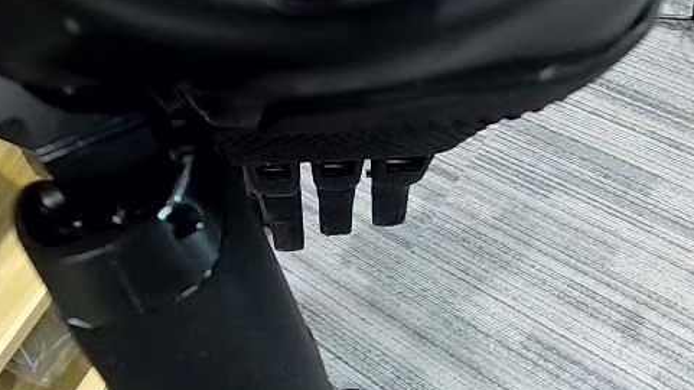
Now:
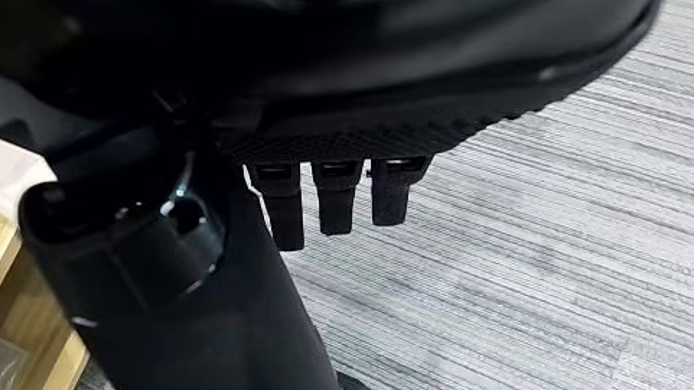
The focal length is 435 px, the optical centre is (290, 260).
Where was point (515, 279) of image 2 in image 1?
[597, 342]
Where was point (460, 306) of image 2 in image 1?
[530, 360]
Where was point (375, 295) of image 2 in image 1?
[438, 330]
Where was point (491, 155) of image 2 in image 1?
[587, 203]
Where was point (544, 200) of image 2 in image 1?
[640, 261]
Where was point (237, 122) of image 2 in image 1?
on the gripper
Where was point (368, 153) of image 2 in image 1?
on the gripper
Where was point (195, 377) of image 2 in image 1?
on the gripper
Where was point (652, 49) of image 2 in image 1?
out of view
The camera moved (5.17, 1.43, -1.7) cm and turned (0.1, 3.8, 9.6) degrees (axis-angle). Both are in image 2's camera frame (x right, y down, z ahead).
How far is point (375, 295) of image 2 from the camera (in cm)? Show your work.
Same point in image 1: (438, 330)
Lens distortion: small
Corrected for the turn = (438, 330) rotated by (-0.1, -3.8, -9.6) degrees = (416, 307)
Disparity in x = 416 − 375 = 41 px
Pixels from centre = 416 − 290 = 126 px
Depth = (focal length × move right − pixels from centre × move ahead) / disparity = (435 × 5.17 − 126 × (-1.7)) / 41 = (2248.95 − (-214.2)) / 41 = 2463.15 / 41 = 60.1 cm
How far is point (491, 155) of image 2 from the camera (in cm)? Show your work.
Same point in image 1: (587, 203)
Lens distortion: small
Corrected for the turn = (587, 203) rotated by (-0.1, -3.8, -9.6) degrees = (534, 162)
Disparity in x = 534 − 491 = 43 px
Pixels from centre = 534 − 290 = 244 px
Depth = (focal length × move right − pixels from centre × move ahead) / disparity = (435 × 5.17 − 244 × (-1.7)) / 43 = (2248.95 − (-414.8)) / 43 = 2663.75 / 43 = 61.9 cm
